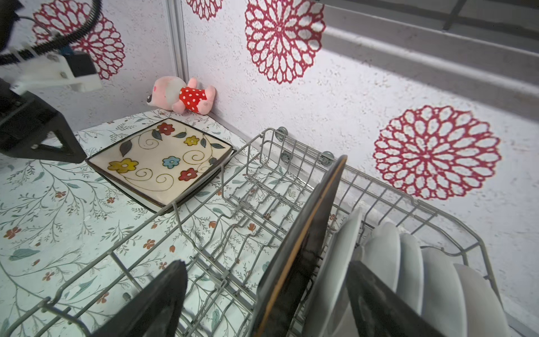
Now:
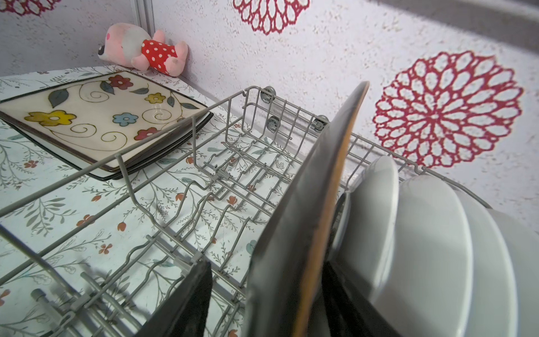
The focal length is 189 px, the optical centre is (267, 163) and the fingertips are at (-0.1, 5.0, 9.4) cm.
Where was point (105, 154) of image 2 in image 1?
[160, 194]
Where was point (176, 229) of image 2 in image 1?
[210, 252]
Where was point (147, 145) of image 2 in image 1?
[190, 188]
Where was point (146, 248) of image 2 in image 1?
[190, 266]
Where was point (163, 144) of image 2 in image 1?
[200, 182]
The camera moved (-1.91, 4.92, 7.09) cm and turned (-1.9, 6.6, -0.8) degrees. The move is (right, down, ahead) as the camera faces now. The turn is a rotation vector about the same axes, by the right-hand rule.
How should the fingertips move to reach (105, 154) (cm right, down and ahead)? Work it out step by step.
In image 1: (160, 194)
Lens distortion: small, but non-square pixels can throw off triangulation
Depth: about 24.8 cm
Right of the camera = (x - centre x) * depth / focal length = (105 - 267) * 24.8 / 189 = -21.3 cm
Down from the camera = (y - centre y) * depth / focal length = (154 - 163) * 24.8 / 189 = -1.2 cm
Offset = (right, down, depth) - fingertips = (-21.3, -1.2, 24.8) - (-0.1, 5.0, 9.4) = (-21.2, -6.2, 15.4) cm
Between the fingers? no
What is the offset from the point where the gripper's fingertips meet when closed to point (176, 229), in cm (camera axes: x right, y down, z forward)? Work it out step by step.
In image 1: (210, 252)
Lens distortion: small, but non-square pixels can throw off triangulation
Depth: about 24.4 cm
Right of the camera: about -11.7 cm
Down from the camera: about 8.0 cm
Offset = (right, down, depth) - fingertips = (-11.7, 8.0, 24.4) - (-0.1, 5.0, 9.4) = (-11.6, 3.0, 15.0) cm
Between the fingers? no
